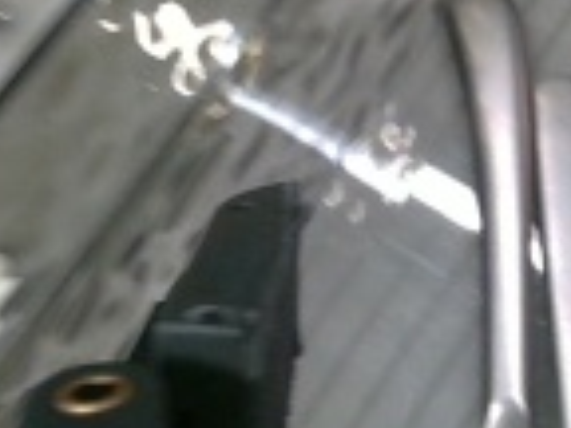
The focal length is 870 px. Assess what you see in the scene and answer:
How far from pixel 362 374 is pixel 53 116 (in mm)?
88

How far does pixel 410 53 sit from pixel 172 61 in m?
0.07

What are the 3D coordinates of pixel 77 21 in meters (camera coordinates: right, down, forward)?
(-0.036, -0.034, 0.153)

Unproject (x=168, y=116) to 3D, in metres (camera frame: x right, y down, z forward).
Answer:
(-0.024, -0.020, 0.181)

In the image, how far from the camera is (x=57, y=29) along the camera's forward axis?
0.15 meters

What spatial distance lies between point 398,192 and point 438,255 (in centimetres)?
1.8

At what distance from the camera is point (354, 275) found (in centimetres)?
20.3

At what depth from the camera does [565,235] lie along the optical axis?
0.636ft

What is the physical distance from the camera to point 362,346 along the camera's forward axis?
0.20 meters

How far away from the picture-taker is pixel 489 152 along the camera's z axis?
204mm

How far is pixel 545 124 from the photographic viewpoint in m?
0.20

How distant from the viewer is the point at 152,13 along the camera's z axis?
0.17 m

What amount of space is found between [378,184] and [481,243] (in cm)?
2.9

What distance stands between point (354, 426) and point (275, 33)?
8.9 centimetres

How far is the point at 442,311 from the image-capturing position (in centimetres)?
19.7

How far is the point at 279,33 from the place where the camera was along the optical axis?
0.630 ft

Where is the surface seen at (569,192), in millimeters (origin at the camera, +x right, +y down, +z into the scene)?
(66, -5, 197)
